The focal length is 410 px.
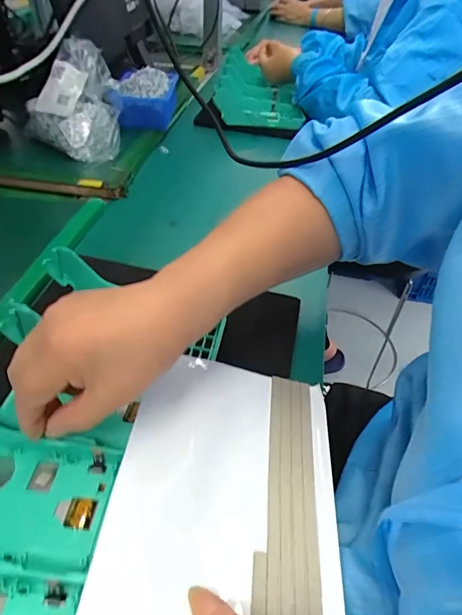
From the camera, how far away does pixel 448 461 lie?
168 millimetres

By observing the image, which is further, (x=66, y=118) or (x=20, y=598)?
(x=66, y=118)

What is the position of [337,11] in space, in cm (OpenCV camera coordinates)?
(37.8, -105.3, 144.6)

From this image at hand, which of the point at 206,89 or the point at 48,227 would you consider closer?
the point at 48,227

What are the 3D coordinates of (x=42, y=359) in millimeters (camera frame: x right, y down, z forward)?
(-104, 29, 225)

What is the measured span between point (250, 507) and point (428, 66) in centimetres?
66.8

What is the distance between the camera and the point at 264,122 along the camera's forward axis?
2.477 feet

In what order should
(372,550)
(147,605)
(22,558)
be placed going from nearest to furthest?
(147,605) → (22,558) → (372,550)

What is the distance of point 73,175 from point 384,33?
1.965 ft

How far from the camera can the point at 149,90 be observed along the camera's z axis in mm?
683

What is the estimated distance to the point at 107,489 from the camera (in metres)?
0.273

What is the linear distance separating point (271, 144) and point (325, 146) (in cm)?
44.7

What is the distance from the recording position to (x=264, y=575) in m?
0.234

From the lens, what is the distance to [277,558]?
243 mm

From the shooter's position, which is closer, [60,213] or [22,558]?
[22,558]

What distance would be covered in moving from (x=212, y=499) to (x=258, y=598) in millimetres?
59

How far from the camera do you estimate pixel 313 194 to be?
29.0cm

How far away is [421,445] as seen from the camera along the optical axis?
0.622ft

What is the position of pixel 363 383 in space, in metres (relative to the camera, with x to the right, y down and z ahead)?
(0.418, 0.239, 1.283)

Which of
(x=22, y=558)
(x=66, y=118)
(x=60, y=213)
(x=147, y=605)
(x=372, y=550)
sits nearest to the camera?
(x=147, y=605)

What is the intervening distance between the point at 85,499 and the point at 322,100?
683 millimetres

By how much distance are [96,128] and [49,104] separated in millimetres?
77

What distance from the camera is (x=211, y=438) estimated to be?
29.6 centimetres
